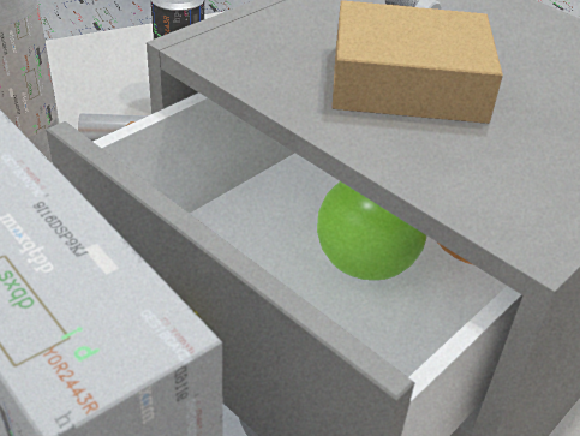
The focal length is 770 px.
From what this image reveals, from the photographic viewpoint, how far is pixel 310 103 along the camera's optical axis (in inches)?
16.34

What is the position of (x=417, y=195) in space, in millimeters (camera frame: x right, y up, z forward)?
(60, 11, 361)

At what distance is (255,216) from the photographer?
0.52m

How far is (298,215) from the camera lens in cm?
52.4

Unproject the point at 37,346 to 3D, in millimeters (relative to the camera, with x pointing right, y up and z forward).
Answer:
(-70, -36, 216)

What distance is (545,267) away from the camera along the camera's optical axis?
32.9 centimetres

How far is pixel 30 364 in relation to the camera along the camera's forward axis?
0.21m

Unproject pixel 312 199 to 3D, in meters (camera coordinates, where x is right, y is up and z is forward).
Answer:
(0.016, 0.013, 0.537)

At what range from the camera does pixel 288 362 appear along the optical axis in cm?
33.7

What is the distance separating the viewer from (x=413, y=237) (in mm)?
447

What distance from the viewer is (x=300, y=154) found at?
1.306ft

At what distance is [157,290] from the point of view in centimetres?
23.4

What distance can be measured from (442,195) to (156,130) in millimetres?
182
